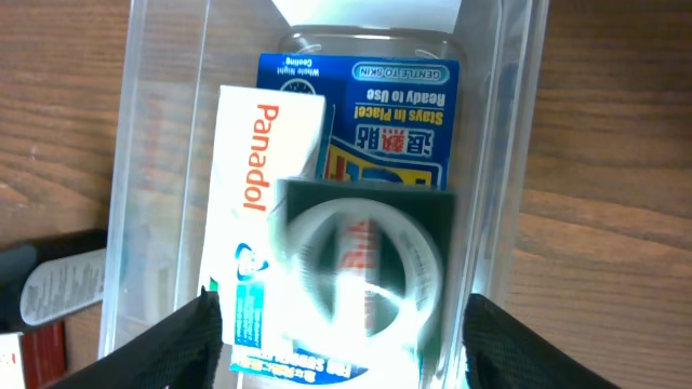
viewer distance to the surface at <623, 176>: 18 centimetres
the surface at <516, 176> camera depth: 19 centimetres
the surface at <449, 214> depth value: 14 centimetres
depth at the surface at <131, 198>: 13 centimetres
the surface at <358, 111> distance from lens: 17 centimetres
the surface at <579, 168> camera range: 18 centimetres
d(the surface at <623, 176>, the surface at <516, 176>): 5 centimetres
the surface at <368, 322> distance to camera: 15 centimetres
